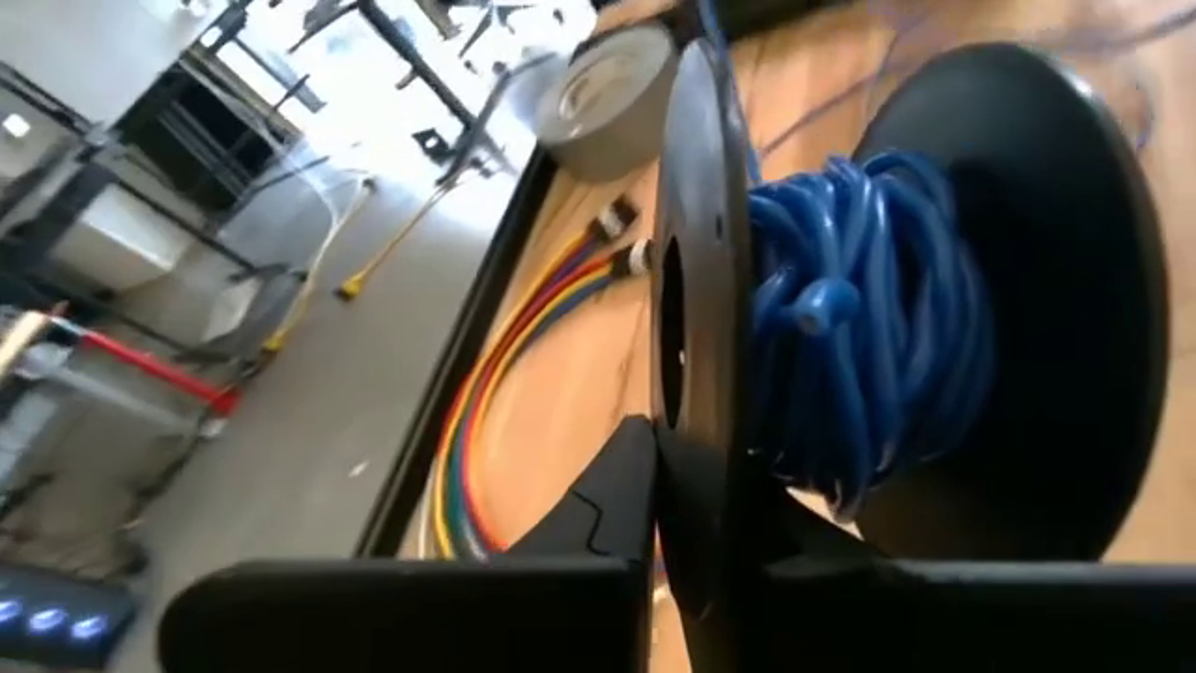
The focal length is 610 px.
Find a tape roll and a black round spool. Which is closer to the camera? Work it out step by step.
Tape roll: at (600, 113), depth ≈ 48.0 cm
Black round spool: at (1094, 315), depth ≈ 7.6 cm
Depths: 7.6 < 48.0
Closer: black round spool
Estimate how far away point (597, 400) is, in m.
0.38
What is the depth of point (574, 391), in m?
0.40
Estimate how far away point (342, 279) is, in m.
2.83
